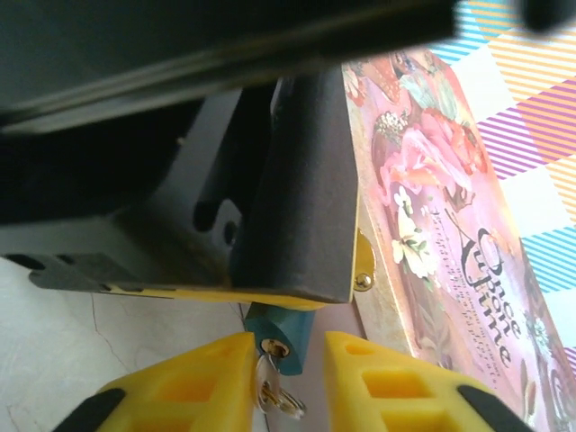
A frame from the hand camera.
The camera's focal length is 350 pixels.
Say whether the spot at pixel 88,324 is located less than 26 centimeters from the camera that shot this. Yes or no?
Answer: Yes.
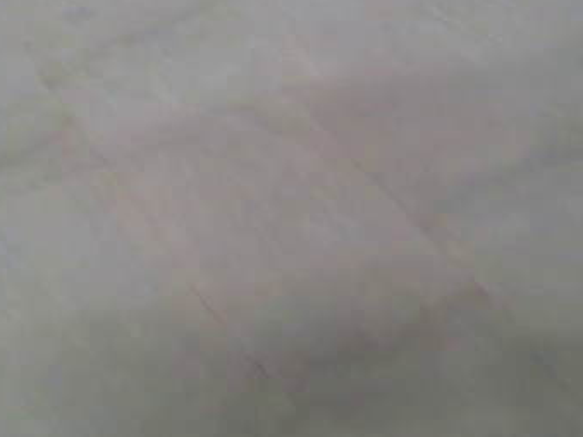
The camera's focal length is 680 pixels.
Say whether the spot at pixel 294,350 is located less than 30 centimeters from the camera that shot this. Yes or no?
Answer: Yes.
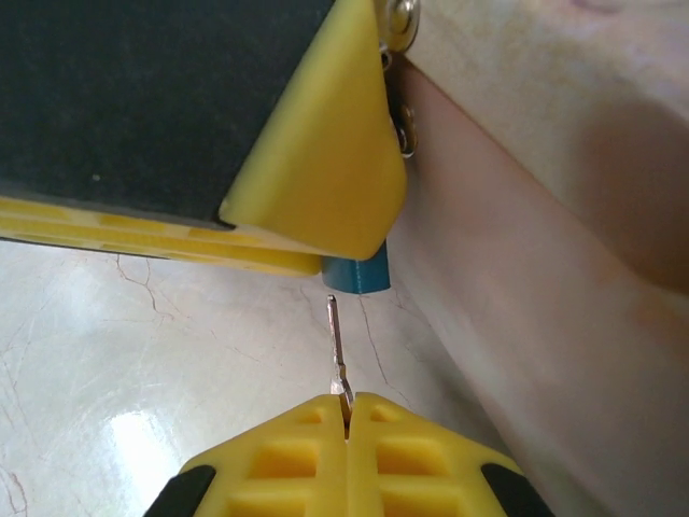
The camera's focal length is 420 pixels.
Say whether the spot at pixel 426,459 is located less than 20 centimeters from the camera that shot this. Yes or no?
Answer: Yes.
